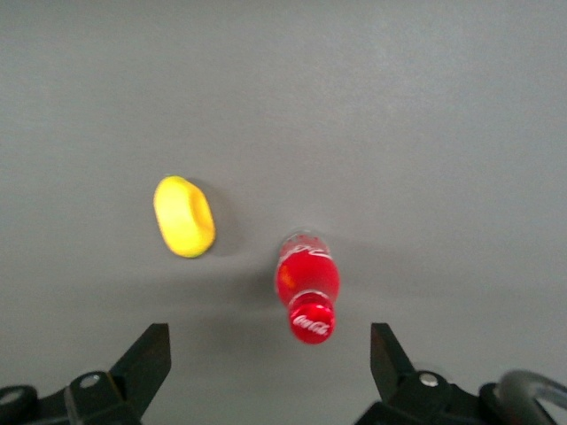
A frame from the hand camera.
Between the point at (229,207) and the point at (314,337), the object deeper in the scene is the point at (229,207).
The segment joining the point at (28,51) and the point at (471,358) has a length of 0.584 m.
Between the point at (550,356) and the point at (467,223), the distance is 0.188 m.
The distance separating the point at (314,337) and the point at (21,197) is roughly 0.358 m.
The distance from the camera to the point at (467,223) is 0.374 m.
The point at (471,358) has a depth from the camera of 0.389 m.
